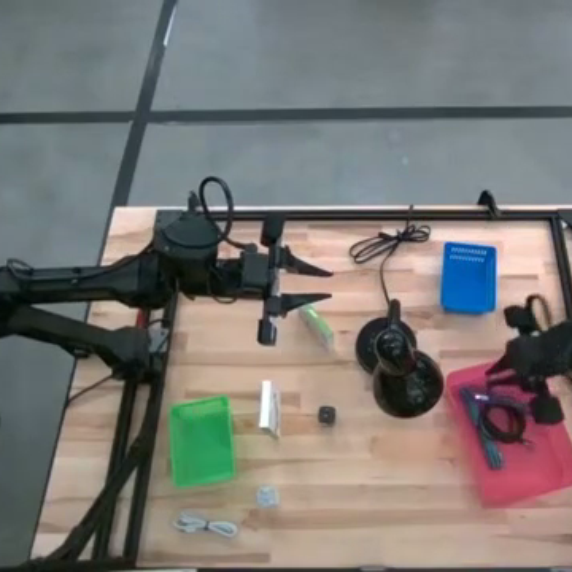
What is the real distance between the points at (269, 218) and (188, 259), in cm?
13.5
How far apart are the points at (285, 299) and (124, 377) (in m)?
0.442
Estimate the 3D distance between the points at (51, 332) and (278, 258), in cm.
38.9
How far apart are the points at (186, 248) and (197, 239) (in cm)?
1.8
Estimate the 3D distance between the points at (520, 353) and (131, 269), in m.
0.552
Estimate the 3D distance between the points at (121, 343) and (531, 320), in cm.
70.3
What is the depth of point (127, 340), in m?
0.896
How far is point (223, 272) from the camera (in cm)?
69.1
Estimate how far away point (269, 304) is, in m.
0.694
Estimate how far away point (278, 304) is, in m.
0.694
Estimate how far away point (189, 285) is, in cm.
69.3
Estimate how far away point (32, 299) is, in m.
0.673
